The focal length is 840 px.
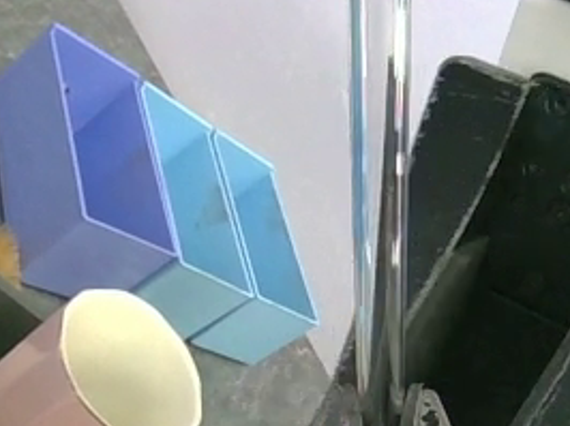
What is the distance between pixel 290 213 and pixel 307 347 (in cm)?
14.3

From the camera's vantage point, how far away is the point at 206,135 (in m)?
0.698

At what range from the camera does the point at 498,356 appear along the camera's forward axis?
187mm

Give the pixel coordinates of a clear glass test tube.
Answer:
(380,155)

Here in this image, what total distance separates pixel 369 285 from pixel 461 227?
7.4cm

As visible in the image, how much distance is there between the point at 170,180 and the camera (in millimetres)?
699

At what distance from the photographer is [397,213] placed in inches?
4.18

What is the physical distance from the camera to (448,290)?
7.17 inches

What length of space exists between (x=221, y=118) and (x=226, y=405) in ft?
1.142

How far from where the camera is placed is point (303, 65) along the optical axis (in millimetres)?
842

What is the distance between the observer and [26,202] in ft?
1.790

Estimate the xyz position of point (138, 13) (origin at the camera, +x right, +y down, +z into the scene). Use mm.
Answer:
(-147, -202, 920)

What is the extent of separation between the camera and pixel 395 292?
11.2 cm

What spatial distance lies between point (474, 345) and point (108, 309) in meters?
0.251

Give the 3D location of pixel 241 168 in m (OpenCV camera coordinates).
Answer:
(-0.035, -0.036, 0.730)
